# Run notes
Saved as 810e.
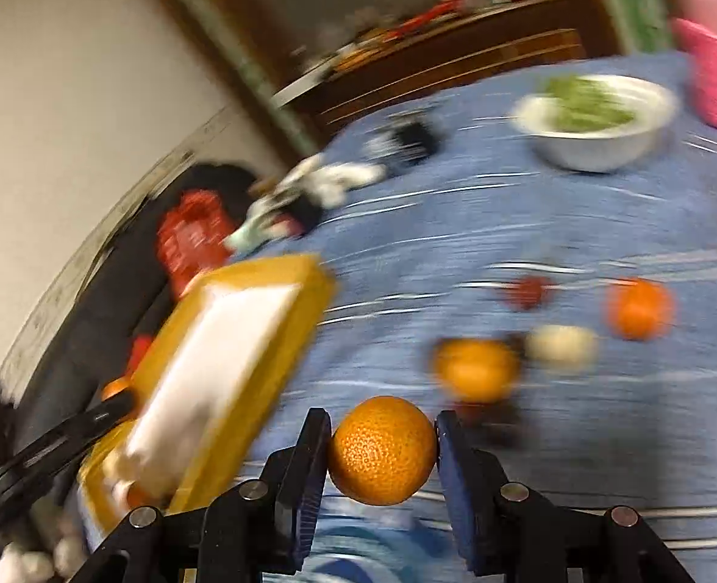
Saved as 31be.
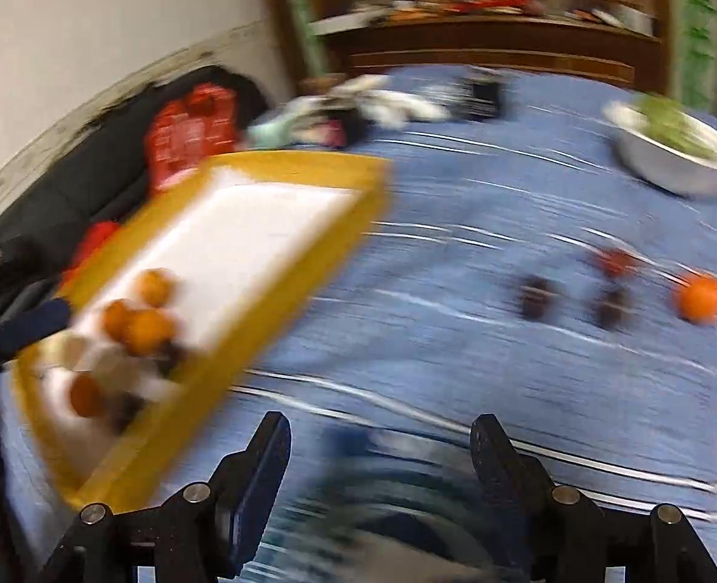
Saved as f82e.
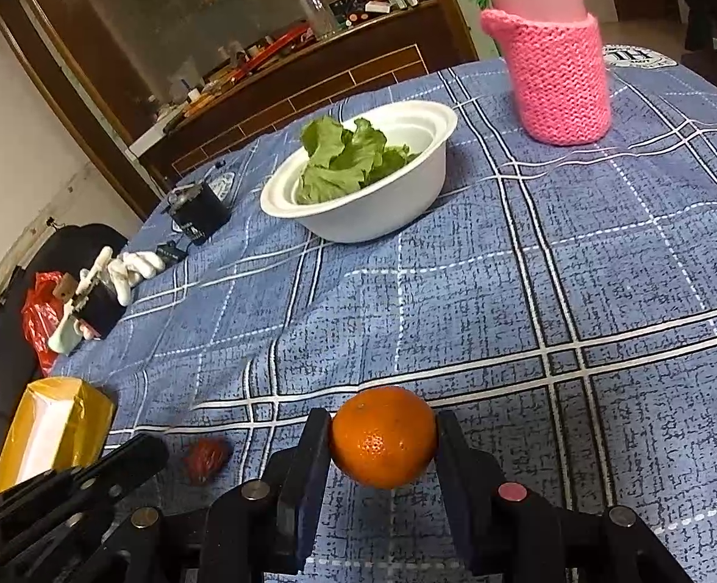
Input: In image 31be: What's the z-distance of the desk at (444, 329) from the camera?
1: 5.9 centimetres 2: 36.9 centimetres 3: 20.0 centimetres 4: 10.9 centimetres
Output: 3
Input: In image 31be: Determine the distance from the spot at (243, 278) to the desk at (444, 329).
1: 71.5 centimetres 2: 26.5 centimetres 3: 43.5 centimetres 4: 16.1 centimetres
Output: 4
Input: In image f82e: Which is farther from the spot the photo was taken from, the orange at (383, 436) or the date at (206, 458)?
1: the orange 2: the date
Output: 2
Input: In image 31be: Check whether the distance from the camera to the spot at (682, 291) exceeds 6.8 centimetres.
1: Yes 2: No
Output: 1
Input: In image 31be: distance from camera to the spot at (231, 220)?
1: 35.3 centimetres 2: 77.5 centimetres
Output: 1
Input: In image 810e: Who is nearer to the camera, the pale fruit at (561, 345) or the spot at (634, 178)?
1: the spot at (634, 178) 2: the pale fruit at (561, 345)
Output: 2
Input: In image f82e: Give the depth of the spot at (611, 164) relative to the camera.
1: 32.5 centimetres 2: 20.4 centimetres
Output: 2
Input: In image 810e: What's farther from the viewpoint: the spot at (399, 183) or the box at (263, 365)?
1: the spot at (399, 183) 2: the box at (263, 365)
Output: 1
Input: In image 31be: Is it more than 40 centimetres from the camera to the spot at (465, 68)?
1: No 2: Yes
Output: 2
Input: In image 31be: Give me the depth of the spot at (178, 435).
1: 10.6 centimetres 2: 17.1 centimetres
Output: 2
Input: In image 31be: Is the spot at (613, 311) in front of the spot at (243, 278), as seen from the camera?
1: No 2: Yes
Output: 2
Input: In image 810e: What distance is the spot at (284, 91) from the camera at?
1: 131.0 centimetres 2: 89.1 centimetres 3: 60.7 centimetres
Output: 1
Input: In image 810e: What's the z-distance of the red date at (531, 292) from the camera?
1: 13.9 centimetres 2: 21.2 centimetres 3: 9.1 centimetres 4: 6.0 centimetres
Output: 2
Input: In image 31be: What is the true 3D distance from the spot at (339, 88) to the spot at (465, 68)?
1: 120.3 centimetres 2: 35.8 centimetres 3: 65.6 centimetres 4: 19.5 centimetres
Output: 2
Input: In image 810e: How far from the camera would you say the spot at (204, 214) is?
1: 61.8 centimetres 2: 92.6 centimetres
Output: 2
